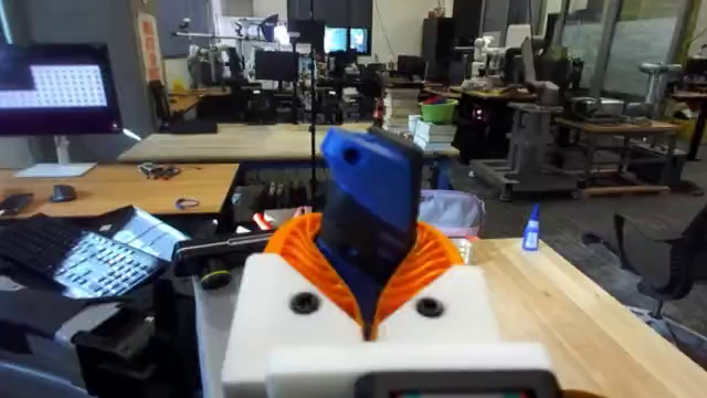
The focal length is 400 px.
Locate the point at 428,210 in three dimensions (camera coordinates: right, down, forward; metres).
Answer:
(0.177, 0.044, 1.028)

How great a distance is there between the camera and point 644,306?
210.9 centimetres

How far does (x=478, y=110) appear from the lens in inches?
175.16

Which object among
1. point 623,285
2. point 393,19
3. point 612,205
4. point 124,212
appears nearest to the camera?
point 124,212

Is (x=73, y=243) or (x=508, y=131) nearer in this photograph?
(x=73, y=243)

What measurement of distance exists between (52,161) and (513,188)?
3.288m

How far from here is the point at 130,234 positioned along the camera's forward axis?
3.044 feet

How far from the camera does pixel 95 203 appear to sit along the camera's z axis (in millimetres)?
1405

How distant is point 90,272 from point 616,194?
4.313 m

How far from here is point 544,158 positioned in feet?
12.412

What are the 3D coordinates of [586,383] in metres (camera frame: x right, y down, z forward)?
(0.323, 0.269, 0.573)

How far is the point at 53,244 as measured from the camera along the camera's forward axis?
0.825m

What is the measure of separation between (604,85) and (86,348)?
19.429 ft

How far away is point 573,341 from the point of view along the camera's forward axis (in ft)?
2.156

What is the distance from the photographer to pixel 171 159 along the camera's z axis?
2.097m

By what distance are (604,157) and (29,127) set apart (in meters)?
4.725

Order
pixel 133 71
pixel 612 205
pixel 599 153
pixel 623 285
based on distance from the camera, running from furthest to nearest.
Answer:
pixel 599 153 → pixel 612 205 → pixel 133 71 → pixel 623 285

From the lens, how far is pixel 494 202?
3.547 m

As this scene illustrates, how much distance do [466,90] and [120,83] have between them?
10.781 feet

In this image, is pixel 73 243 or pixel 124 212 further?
pixel 124 212

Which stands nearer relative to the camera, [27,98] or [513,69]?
[27,98]

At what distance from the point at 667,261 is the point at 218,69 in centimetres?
517.3

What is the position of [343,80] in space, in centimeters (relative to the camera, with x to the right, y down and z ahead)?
(-18.3, -135.4, 483.1)
